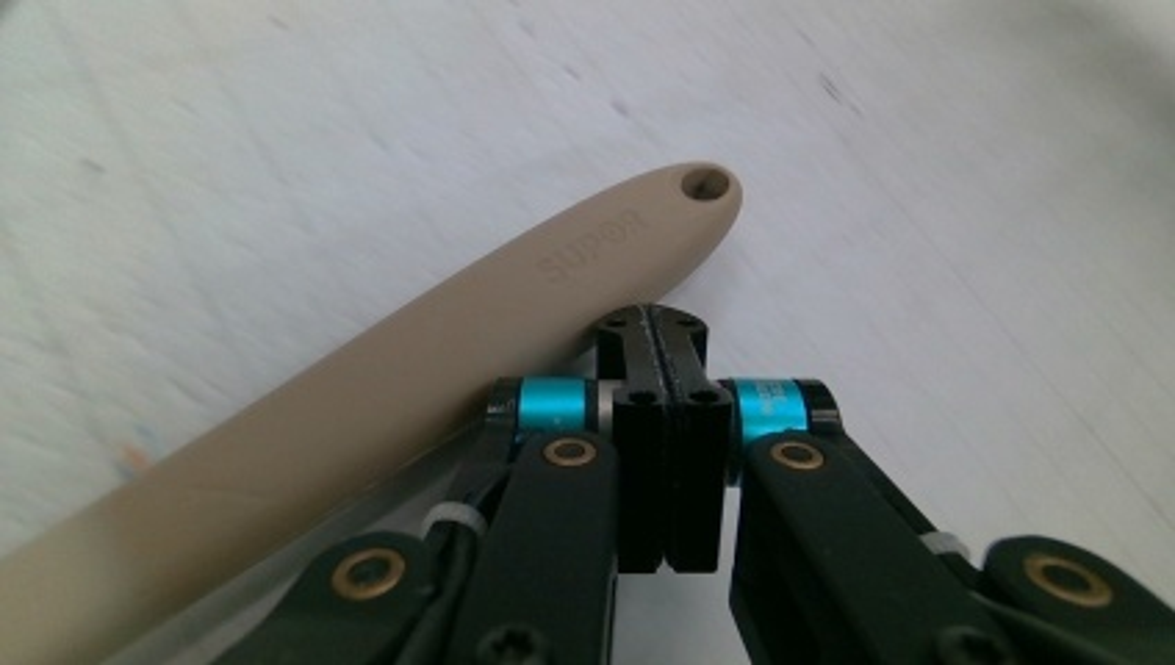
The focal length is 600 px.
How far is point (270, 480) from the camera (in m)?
0.071
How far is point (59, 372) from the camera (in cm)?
8.5
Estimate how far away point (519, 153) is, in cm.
13.0
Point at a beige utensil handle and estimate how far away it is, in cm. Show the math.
Pixel: (325, 436)
Edge pixels: (327, 355), (398, 468)
Apparent size = √((398 − 327)² + (468 − 355)²) = 133 px
Actual size ≈ 1.8 cm
Distance = focal length × actual size ÷ apparent size = 600 × 1.8 ÷ 133 = 8.1 cm
